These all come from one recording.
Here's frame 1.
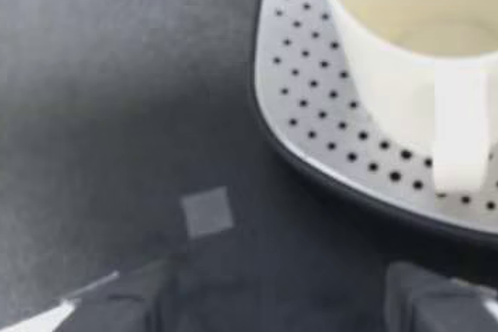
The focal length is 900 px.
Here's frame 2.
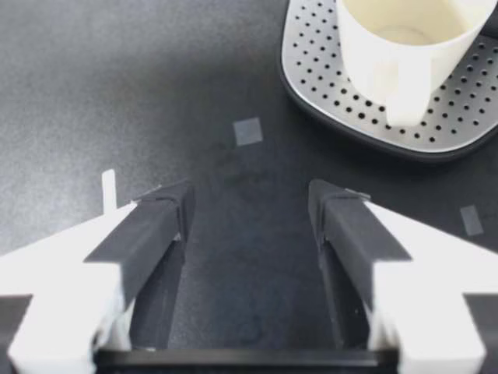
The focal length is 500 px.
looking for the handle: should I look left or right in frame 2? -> right
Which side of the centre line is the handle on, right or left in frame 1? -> right
